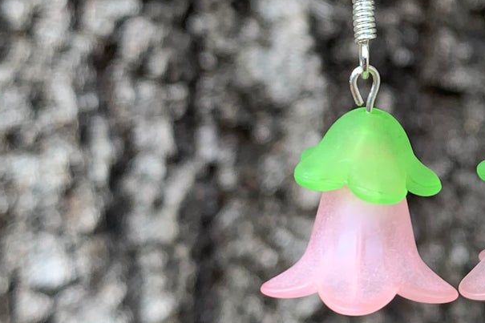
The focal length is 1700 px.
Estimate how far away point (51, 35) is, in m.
0.193
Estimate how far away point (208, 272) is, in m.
0.200
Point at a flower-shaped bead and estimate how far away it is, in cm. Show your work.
Position in the image: (363, 220)
Opposite edges: (358, 312), (367, 111)
Size in the image = sqrt((367 - 358)**2 + (312 - 111)**2) = 201 px
Actual size ~ 1.9 cm
Distance from the camera = focal length * actual size / size in the image = 1700 * 1.9 / 201 = 16.1 cm
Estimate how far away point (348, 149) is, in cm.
16.3
